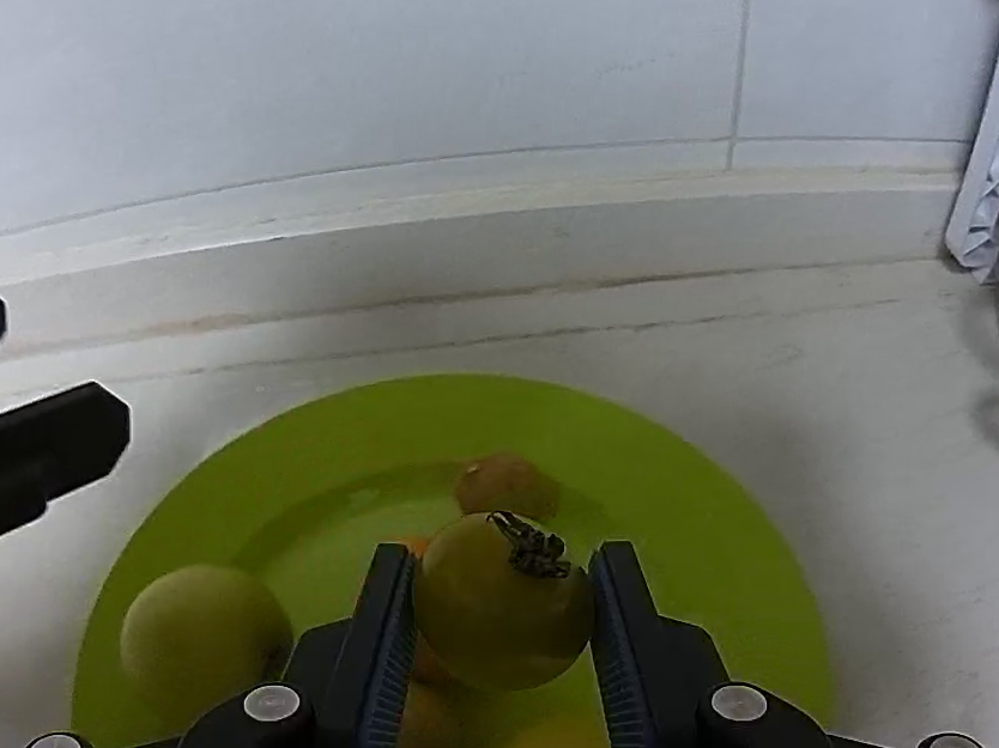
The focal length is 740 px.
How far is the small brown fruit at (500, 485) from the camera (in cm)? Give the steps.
Physical size ~ 3.5 cm
Edges: (455, 481), (561, 491)
Size in the image = sqrt((561 - 455)**2 + (491 - 481)**2) = 106 px
Distance from the camera = focal length * physical size / size in the image = 740 * 3.5 / 106 = 24.4 cm
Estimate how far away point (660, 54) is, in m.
0.278
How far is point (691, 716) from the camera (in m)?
0.073
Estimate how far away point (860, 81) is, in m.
0.290
